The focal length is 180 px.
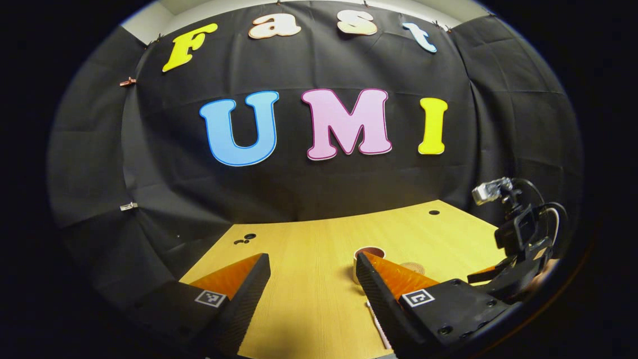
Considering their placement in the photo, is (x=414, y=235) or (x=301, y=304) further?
(x=414, y=235)

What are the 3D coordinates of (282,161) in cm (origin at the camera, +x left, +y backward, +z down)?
(14.0, -67.9, -7.8)

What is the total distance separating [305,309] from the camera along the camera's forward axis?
0.303 m

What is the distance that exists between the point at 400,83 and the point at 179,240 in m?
1.300

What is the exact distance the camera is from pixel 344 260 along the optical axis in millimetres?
486

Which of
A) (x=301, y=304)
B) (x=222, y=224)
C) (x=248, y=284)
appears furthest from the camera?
(x=222, y=224)

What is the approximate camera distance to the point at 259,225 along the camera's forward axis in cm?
75.6

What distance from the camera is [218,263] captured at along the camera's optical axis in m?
0.462

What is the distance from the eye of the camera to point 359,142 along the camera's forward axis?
0.682 m

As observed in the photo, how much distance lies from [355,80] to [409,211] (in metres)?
0.687

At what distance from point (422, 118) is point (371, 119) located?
24.6 centimetres

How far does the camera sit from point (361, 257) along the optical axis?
0.137 meters

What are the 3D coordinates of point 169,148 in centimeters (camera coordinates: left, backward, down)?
(65.7, -57.9, -15.2)

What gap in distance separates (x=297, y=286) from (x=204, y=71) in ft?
3.064

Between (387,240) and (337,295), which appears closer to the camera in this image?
(337,295)

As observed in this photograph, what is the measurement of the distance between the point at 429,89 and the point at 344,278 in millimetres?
889

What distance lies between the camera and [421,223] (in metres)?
0.628

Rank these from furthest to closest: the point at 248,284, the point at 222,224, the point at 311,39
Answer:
the point at 222,224
the point at 311,39
the point at 248,284

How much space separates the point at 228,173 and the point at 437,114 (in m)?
0.962

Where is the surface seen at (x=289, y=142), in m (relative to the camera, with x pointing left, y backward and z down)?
(0.112, -0.659, -0.156)

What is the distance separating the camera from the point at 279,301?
0.325m

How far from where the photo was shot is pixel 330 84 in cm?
59.8

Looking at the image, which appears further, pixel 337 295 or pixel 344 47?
pixel 344 47
